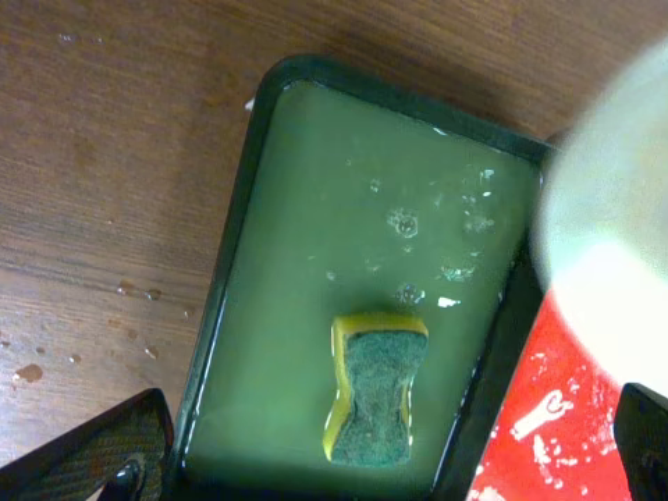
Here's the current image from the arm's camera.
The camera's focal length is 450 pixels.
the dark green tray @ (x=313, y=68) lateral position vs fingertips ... 4 cm to the left
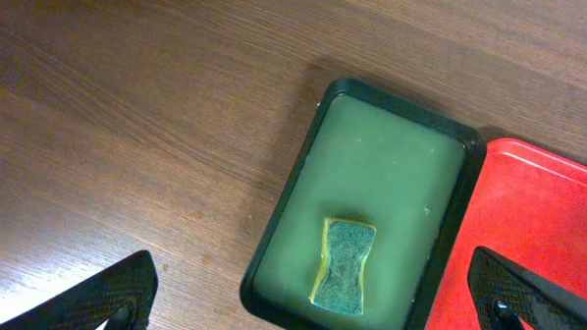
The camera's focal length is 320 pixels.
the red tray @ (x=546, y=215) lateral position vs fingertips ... 27 cm to the right
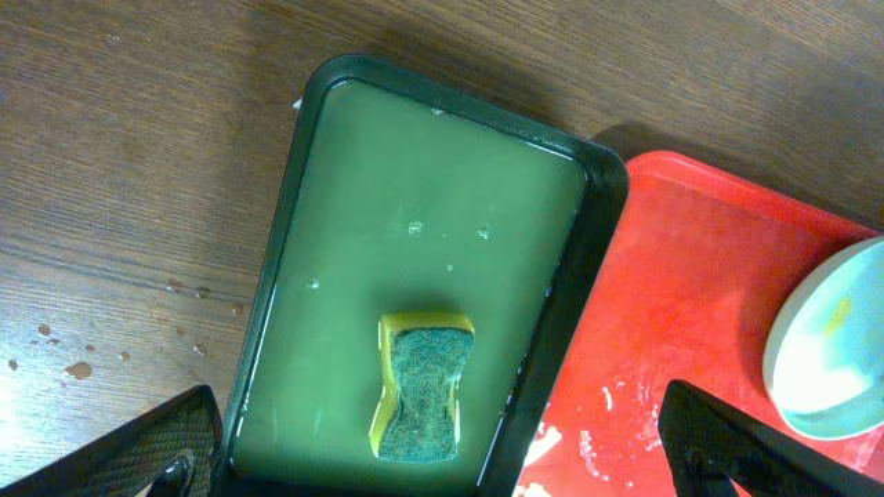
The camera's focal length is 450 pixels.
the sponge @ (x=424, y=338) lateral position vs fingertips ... 1 cm to the left
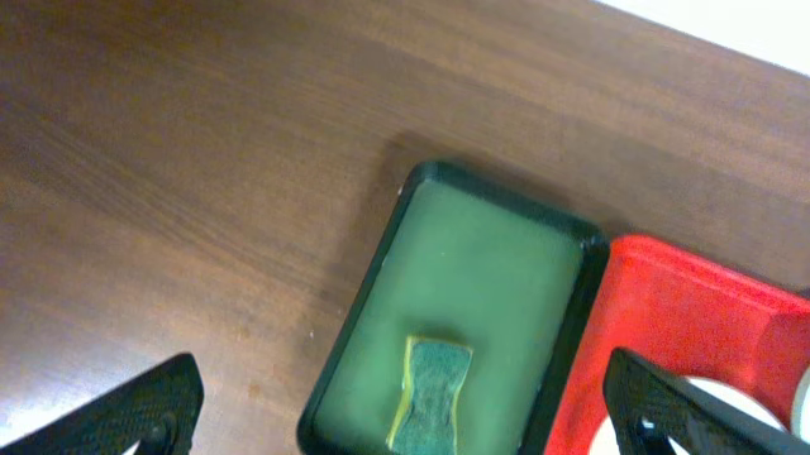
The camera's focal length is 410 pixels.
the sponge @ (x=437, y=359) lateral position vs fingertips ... 3 cm to the right
